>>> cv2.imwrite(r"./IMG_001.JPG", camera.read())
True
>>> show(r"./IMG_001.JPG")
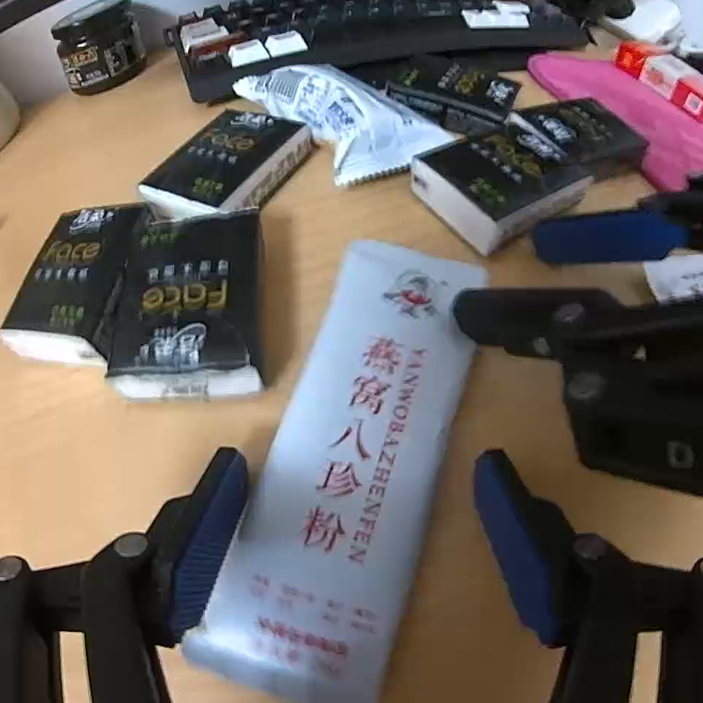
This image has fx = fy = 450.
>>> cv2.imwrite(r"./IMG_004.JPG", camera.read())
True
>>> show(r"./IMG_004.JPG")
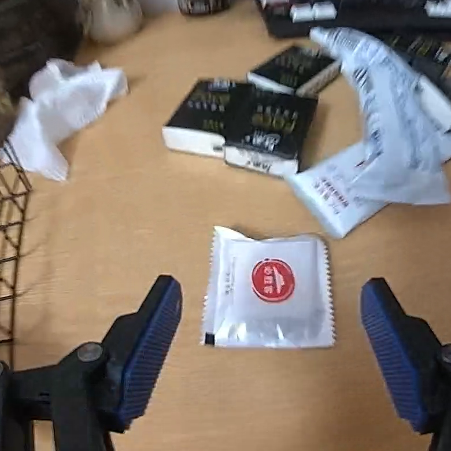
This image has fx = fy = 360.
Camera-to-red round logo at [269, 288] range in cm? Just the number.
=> 16.9
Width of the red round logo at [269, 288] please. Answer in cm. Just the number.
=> 2.2
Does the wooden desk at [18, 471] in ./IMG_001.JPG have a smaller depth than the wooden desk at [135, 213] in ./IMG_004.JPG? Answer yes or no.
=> Yes
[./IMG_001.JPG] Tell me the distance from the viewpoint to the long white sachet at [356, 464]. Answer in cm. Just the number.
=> 11.8
